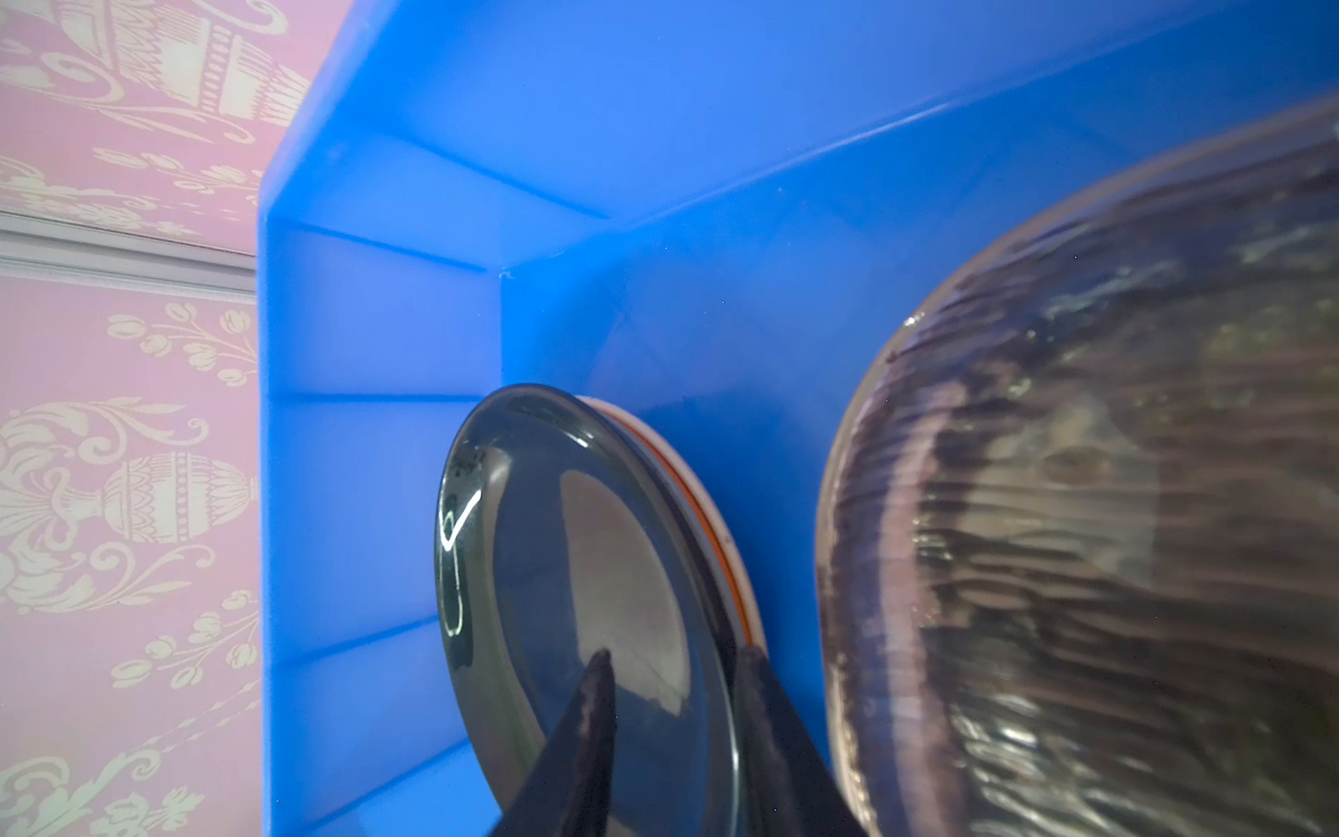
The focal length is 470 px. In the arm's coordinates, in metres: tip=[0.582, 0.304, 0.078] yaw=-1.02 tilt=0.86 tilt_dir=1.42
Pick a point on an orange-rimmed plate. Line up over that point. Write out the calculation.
Orange-rimmed plate: at (713, 521)
Where the gripper would land: (709, 657)
Offset right in the image ≈ -0.006 m
Offset up in the image ≈ 0.026 m
Image right, in the arm's axes = (cos(yaw), sin(yaw)) = (cos(-1.02), sin(-1.02)) = (0.523, -0.852)
Image up, in the arm's axes = (-sin(yaw), cos(yaw)) = (0.852, 0.523)
Move = offset right * image right + offset up * image up = -0.006 * (0.523, -0.852) + 0.026 * (0.852, 0.523) = (0.019, 0.019) m
New position = tip + move = (0.582, 0.304) + (0.019, 0.019) = (0.601, 0.323) m
Length of the move = sqrt(0.019^2 + 0.019^2) = 0.027 m
Already lined up (within 0.02 m)? 0.027 >= 0.02, so no
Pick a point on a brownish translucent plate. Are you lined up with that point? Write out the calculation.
Brownish translucent plate: at (1088, 508)
Where the gripper would land: (709, 657)
Offset right in the image ≈ 0.064 m
Offset up in the image ≈ 0.035 m
Image right, in the arm's axes = (cos(yaw), sin(yaw)) = (cos(-1.02), sin(-1.02)) = (0.523, -0.852)
Image up, in the arm's axes = (-sin(yaw), cos(yaw)) = (0.852, 0.523)
Move = offset right * image right + offset up * image up = 0.064 * (0.523, -0.852) + 0.035 * (0.852, 0.523) = (0.063, -0.036) m
New position = tip + move = (0.582, 0.304) + (0.063, -0.036) = (0.645, 0.268) m
Length of the move = sqrt(0.063^2 + (-0.036)^2) = 0.073 m
Lined up (within 0.02 m)? 0.073 >= 0.02, so no
